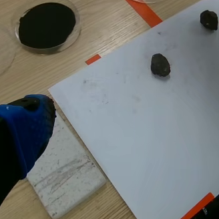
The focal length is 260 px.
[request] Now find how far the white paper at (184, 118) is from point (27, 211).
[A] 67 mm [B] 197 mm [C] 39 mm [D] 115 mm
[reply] [B] 197 mm
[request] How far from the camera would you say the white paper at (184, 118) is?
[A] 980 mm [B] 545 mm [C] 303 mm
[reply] [C] 303 mm
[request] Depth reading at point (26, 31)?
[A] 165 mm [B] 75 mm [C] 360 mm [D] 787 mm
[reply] [C] 360 mm
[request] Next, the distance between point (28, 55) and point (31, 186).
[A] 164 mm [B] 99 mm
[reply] [A] 164 mm
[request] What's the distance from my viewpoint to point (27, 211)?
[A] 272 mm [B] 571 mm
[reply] [A] 272 mm
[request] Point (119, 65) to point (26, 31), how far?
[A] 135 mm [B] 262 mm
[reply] [A] 135 mm
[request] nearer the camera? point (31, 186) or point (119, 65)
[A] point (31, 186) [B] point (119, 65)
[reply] [A] point (31, 186)
